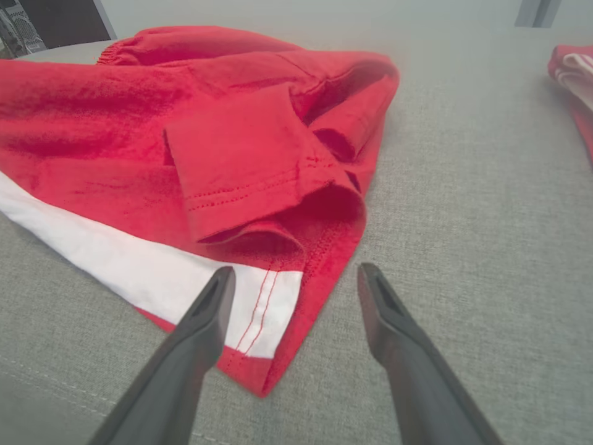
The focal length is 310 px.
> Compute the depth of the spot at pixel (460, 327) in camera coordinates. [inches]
It's about 4.7 inches away.
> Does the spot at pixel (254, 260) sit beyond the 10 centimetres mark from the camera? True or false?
true
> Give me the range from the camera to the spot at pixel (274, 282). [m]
Around 0.133 metres.
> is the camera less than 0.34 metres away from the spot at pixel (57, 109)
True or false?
true
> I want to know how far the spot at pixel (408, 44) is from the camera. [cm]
Depth: 30.4 centimetres.
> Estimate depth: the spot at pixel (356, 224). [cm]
The spot at pixel (356, 224) sits about 14.6 centimetres away.
